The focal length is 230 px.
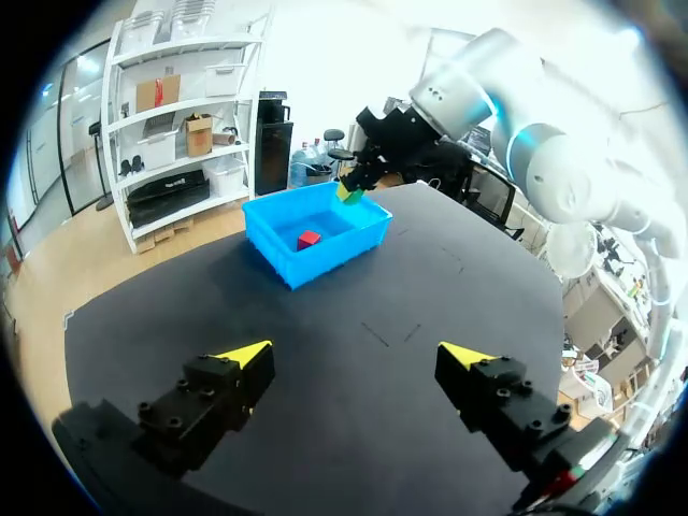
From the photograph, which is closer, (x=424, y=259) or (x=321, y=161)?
(x=424, y=259)

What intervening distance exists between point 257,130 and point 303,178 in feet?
2.234

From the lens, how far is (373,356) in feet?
0.900

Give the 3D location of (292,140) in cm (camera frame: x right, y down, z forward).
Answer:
(-63.3, -126.8, 203.3)

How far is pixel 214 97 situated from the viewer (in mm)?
978

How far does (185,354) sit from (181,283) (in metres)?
0.129

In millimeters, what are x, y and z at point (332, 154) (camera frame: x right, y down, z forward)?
(-225, -1137, 2168)

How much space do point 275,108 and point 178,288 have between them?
6.496ft

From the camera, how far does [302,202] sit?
0.443 metres

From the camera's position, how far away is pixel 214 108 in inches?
50.90

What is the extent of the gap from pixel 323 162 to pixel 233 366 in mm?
2391

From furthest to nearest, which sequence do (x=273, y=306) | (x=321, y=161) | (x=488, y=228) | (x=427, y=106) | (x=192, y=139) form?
(x=321, y=161) > (x=192, y=139) > (x=488, y=228) > (x=273, y=306) > (x=427, y=106)

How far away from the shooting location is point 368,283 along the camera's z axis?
1.218ft

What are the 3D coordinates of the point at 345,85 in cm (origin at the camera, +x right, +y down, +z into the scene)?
(-10.0, -206.8, 203.9)

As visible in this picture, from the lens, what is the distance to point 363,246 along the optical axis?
0.416 metres

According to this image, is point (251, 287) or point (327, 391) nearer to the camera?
point (327, 391)

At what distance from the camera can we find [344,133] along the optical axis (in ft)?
7.364

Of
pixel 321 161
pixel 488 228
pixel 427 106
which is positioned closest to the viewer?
pixel 427 106

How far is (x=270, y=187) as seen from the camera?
1963 millimetres

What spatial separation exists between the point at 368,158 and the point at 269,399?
1.064 ft

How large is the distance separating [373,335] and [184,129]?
173.1cm

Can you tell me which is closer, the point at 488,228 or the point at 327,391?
the point at 327,391

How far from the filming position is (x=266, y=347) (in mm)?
100
